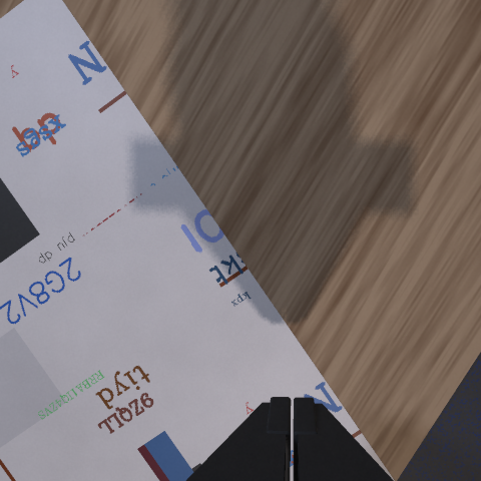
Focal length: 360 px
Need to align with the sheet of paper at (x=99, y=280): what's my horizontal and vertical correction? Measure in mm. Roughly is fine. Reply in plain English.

I'd say 79mm to the left and 35mm up.

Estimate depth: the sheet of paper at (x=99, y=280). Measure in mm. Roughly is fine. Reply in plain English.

Depth: 148mm.

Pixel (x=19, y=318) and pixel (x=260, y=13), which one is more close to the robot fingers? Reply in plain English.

Pixel (x=19, y=318) — that one's closer.

